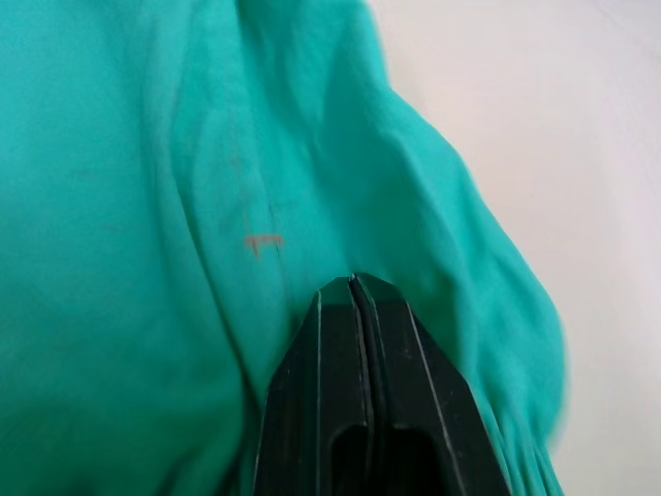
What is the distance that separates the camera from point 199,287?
0.278ft

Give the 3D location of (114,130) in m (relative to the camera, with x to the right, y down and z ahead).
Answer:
(-0.053, -0.028, 0.097)

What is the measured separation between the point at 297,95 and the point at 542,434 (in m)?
0.102

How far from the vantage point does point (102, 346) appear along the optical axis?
0.268 feet

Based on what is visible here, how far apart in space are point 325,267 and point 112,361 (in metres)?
0.049

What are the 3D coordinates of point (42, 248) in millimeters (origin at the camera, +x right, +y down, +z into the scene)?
(-62, 1, 86)

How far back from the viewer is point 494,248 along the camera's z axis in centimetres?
10.1

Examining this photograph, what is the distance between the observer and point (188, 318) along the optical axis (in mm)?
84

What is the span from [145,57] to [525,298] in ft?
0.369

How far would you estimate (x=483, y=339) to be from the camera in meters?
0.091

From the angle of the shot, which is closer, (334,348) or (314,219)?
(334,348)

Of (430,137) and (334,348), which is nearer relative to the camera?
(334,348)

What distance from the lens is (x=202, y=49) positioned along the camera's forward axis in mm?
105

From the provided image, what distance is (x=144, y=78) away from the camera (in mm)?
101

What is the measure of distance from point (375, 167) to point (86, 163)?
6.9 cm

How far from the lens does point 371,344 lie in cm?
6.7

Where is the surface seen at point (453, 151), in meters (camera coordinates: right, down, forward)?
(0.034, -0.026, 0.112)

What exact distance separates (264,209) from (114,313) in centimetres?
3.9

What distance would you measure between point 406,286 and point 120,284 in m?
0.063

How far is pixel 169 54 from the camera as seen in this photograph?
10.2 cm
